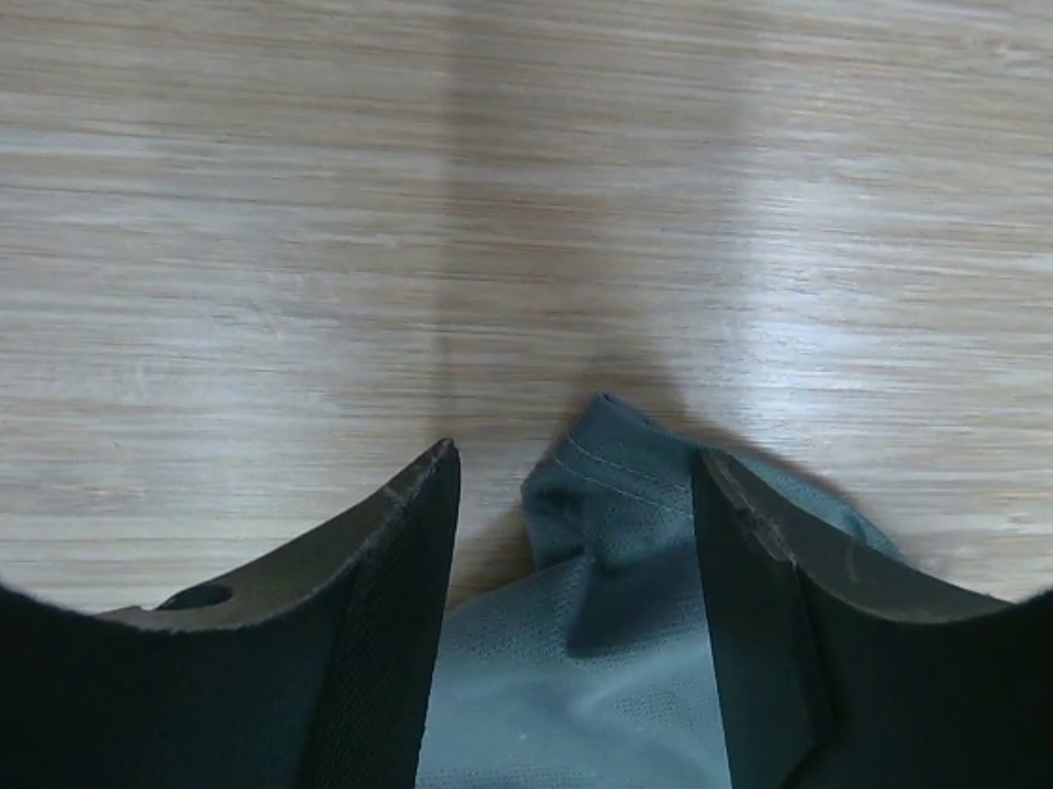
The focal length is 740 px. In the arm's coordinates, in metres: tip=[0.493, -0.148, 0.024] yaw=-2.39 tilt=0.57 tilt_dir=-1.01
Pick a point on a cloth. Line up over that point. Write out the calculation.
Cloth: at (572, 705)
Where the gripper would land: (578, 448)
Offset right in the picture ≈ -0.002 m
Offset up in the picture ≈ -0.062 m
Picture right, in the arm's axes = (cos(yaw), sin(yaw)) = (cos(-2.39), sin(-2.39)) = (-0.731, -0.683)
Picture up, in the arm's axes = (-sin(yaw), cos(yaw)) = (0.683, -0.731)
Move = offset right × picture right + offset up × picture up = -0.002 × (-0.731, -0.683) + (-0.062) × (0.683, -0.731) = (-0.041, 0.047) m
New position = tip + move = (0.493, -0.148) + (-0.041, 0.047) = (0.452, -0.101) m
Length of the move = √((-0.041)² + 0.047²) = 0.062 m
Lined up before the move (within 0.02 m)? 0.062 ≥ 0.02, so no
